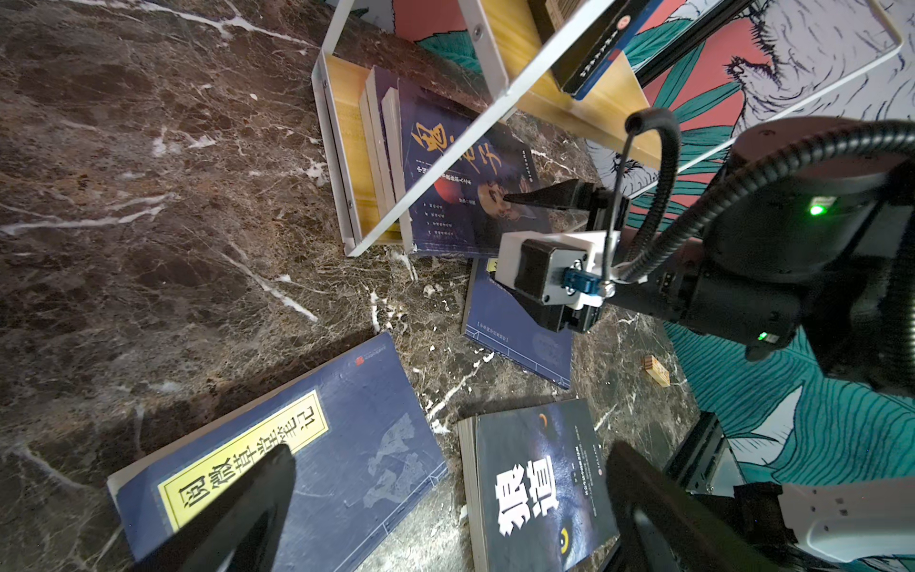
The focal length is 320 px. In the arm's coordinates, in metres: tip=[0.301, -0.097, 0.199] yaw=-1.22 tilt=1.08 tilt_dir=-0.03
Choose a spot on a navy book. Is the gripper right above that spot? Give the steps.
Navy book: at (500, 324)
Spot straight below the gripper: (293, 464)
Error right in the image ≈ 0.206 m
Error up in the image ≈ 0.138 m
Image right, in the arm's axes = (cos(yaw), sin(yaw)) = (cos(-1.22), sin(-1.22)) = (0.344, -0.939)
Image up, in the arm's axes = (-sin(yaw), cos(yaw)) = (0.939, 0.344)
Move = error right × image right + error up × image up = 0.206 × (0.344, -0.939) + 0.138 × (0.939, 0.344) = (0.200, -0.146) m
Goal = tip + move = (0.301, -0.097) + (0.200, -0.146) = (0.501, -0.243) m
Length of the move = √(0.200² + (-0.146)²) = 0.248 m
Lined up (within 0.02 m)? 0.248 ≥ 0.02, so no
